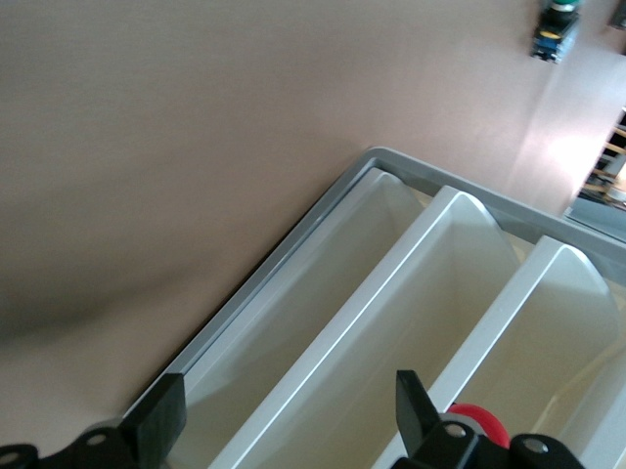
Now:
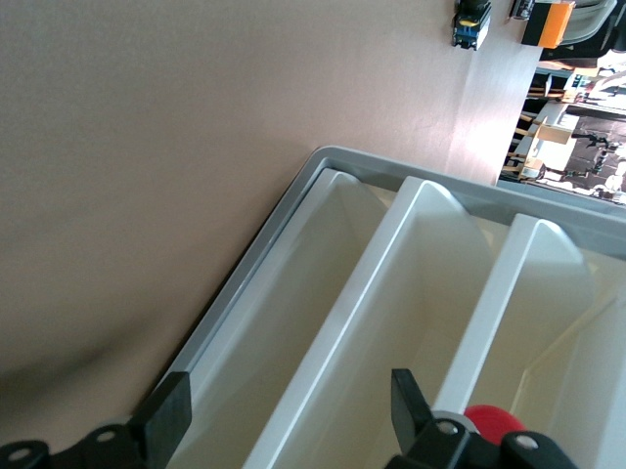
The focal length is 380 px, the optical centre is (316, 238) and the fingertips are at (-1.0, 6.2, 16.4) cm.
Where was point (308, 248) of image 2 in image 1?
[346, 238]
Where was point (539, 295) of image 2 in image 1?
[565, 320]
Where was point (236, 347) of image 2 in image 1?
[263, 318]
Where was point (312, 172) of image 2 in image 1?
[359, 169]
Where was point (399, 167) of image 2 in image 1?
[440, 175]
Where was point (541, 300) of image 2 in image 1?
[565, 325]
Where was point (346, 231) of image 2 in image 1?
[386, 227]
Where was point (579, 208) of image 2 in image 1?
[612, 239]
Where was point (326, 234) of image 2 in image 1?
[365, 227]
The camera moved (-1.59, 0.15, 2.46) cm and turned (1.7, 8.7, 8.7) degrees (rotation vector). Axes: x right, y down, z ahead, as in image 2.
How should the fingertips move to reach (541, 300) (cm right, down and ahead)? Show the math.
In image 1: (565, 325)
Lens distortion: small
With the camera's turn undone = (565, 325) rotated by (-1.7, -8.7, -8.7) degrees = (501, 298)
Disparity in x = 501 - 541 = -40 px
Pixels from centre = 501 - 316 = 185 px
Depth = (focal length × move right - pixels from centre × move ahead) / disparity = (380 × (-1.59) - 185 × 2.46) / (-40) = (-604.2 - 455.1) / (-40) = -1059.3 / (-40) = 26.5 cm
Right of the camera ≈ 15.9 cm
Down from the camera ≈ 4.4 cm
Offset = (right, down, depth) - fingertips = (15.9, 4.4, 26.5) - (-1.0, 6.2, 16.4) = (16.9, -1.8, 10.1) cm
Between the fingers? no
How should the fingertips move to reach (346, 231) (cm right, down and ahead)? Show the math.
In image 1: (386, 227)
Lens distortion: small
With the camera's turn undone = (386, 227) rotated by (-1.7, -8.7, -8.7) degrees = (326, 232)
Disparity in x = 326 - 346 = -20 px
Pixels from centre = 326 - 316 = 10 px
Depth = (focal length × move right - pixels from centre × move ahead) / disparity = (380 × (-1.59) - 10 × 2.46) / (-20) = (-604.2 - 24.6) / (-20) = -628.8 / (-20) = 31.4 cm
Right of the camera = (x - centre x) × depth / focal length = (346 - 316) × 31.4 / 380 = 2.5 cm
Down from the camera = (y - centre y) × depth / focal length = (231 - 238) × 31.4 / 380 = -0.6 cm
Offset = (right, down, depth) - fingertips = (2.5, -0.6, 31.4) - (-1.0, 6.2, 16.4) = (3.5, -6.8, 15.0) cm
Between the fingers? no
